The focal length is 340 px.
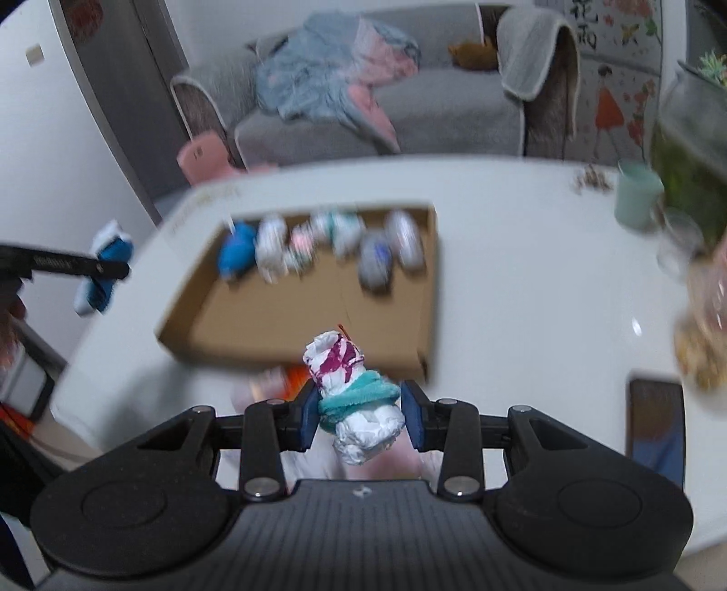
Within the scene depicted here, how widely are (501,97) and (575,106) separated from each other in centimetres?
26.0

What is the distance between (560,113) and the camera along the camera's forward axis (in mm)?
837

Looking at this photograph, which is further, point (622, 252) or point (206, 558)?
point (622, 252)

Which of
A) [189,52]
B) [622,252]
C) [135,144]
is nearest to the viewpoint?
[622,252]

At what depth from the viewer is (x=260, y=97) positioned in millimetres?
1164

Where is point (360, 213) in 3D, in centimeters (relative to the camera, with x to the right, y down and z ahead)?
(-0.4, -12.1, 40.8)

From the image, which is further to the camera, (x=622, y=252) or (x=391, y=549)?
(x=622, y=252)

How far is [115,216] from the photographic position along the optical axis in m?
1.140

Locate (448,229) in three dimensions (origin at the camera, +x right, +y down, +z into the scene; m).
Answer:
(0.111, -0.107, 0.422)

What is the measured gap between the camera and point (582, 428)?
235mm

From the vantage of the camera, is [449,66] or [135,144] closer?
[449,66]

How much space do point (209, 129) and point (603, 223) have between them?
139.1 cm

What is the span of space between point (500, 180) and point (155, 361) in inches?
22.41

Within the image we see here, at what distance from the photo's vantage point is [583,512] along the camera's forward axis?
0.138ft

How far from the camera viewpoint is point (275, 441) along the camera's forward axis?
2.94 inches

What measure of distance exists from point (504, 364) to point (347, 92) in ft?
3.493

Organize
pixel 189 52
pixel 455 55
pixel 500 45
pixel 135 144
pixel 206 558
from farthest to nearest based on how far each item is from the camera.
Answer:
pixel 135 144, pixel 189 52, pixel 455 55, pixel 500 45, pixel 206 558

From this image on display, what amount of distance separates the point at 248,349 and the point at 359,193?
326 millimetres

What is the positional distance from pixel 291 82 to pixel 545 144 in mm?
989

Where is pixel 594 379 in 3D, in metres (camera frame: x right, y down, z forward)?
(0.217, 0.065, 0.259)

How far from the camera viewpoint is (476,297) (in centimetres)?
34.7

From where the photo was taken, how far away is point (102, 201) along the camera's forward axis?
105.8cm

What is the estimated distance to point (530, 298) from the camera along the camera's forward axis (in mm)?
330
